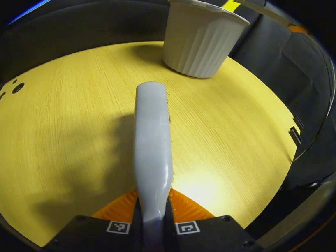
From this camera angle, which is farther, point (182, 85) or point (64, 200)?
point (182, 85)

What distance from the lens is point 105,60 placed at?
0.813 feet

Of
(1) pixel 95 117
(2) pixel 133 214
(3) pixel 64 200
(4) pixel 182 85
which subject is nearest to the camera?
(2) pixel 133 214

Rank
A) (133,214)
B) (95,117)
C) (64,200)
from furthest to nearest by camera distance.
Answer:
(95,117)
(64,200)
(133,214)

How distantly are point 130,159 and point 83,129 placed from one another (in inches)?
3.26

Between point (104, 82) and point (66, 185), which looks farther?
point (104, 82)

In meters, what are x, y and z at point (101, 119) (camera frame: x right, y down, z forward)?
(-0.094, -0.011, 0.170)

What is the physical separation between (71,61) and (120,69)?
155 millimetres

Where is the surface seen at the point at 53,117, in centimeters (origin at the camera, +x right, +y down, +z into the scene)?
(-18.0, -1.8, 15.0)

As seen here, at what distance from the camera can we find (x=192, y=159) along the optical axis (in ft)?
0.560

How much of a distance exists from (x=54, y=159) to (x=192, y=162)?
0.191m

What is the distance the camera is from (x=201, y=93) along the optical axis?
0.813 ft

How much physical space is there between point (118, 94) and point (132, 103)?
0.112 feet

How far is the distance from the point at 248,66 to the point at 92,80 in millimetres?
607

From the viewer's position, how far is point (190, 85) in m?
0.253

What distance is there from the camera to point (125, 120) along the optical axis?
17.9 cm

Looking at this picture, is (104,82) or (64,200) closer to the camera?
(64,200)

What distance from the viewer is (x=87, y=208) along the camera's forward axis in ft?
0.339

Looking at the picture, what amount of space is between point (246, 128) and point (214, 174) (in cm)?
13.1

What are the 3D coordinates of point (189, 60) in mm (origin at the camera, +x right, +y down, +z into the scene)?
(45, -148, 230)

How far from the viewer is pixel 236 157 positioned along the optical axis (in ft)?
0.620

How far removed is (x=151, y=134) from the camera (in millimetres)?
94

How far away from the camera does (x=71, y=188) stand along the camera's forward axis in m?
0.111
